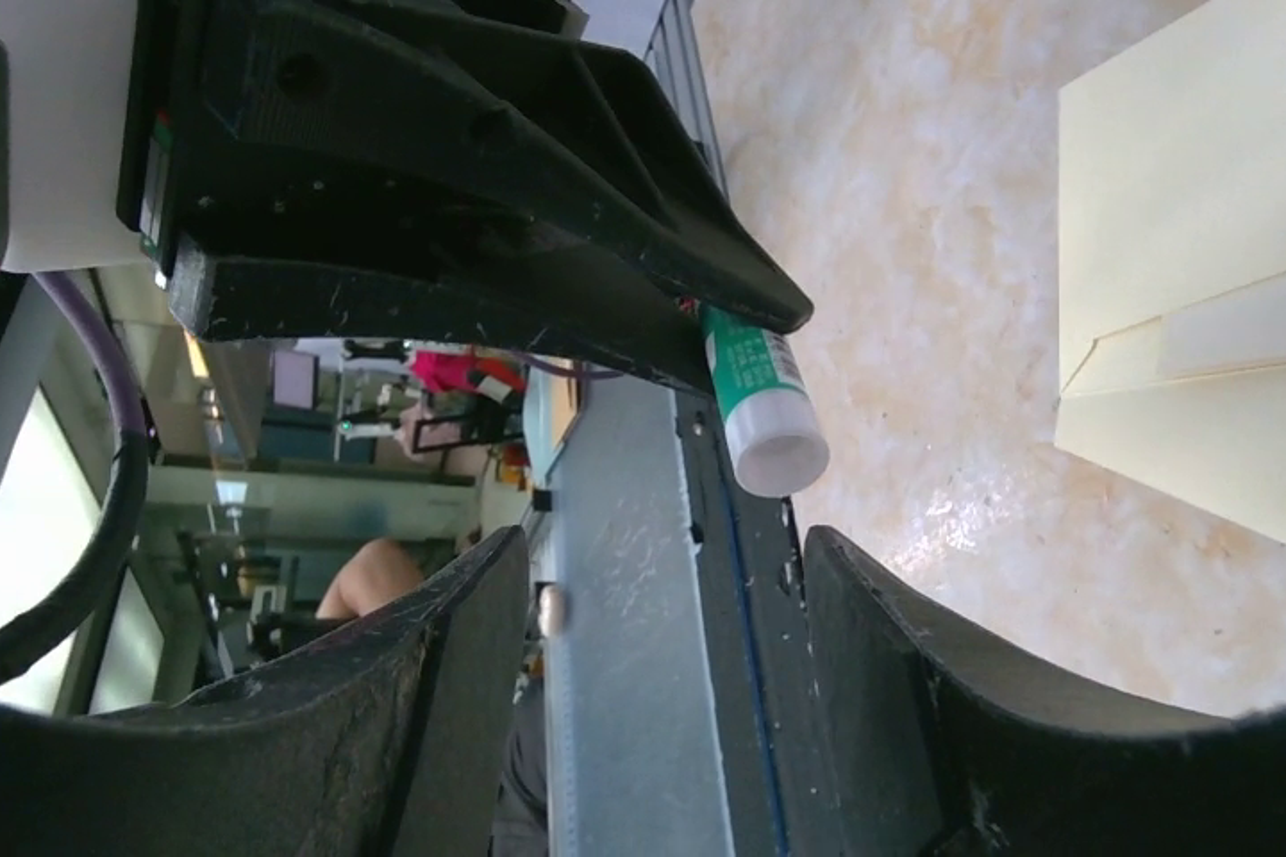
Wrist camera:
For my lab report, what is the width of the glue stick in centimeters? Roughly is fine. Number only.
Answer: 2
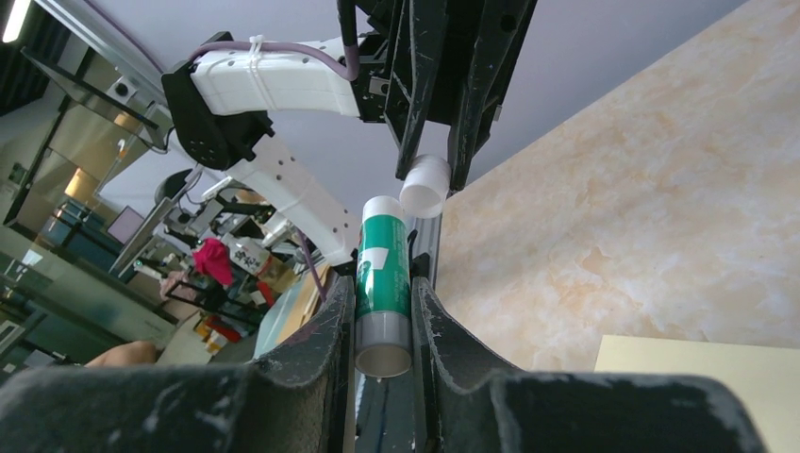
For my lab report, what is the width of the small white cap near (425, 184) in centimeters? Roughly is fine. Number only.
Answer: 2
